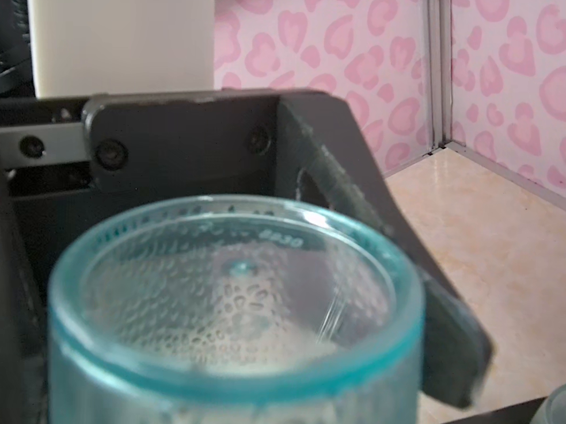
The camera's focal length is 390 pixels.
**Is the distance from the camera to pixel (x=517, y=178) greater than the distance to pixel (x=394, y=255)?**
Yes.

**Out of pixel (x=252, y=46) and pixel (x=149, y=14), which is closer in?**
Pixel (x=149, y=14).

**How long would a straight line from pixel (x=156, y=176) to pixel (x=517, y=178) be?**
730 millimetres.

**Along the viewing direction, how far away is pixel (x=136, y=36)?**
104 millimetres.

